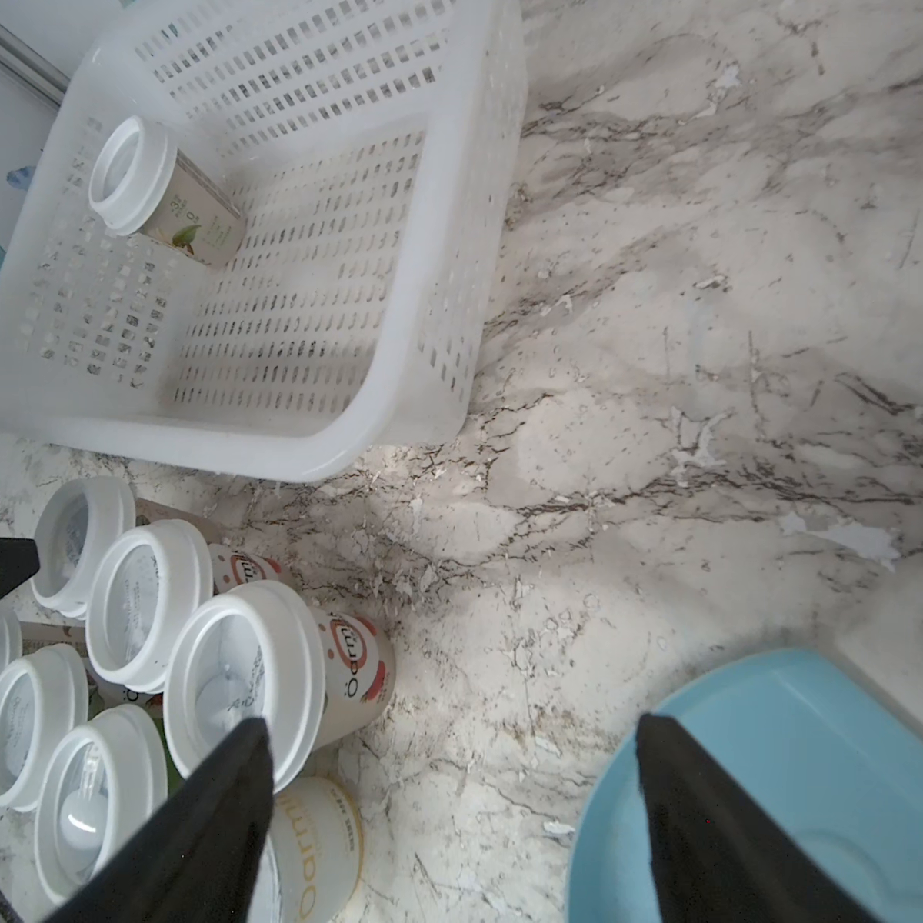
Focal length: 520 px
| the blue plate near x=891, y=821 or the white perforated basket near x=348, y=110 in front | blue plate |
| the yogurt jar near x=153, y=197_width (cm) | 6.3 |
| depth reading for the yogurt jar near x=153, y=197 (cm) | 32.3 |
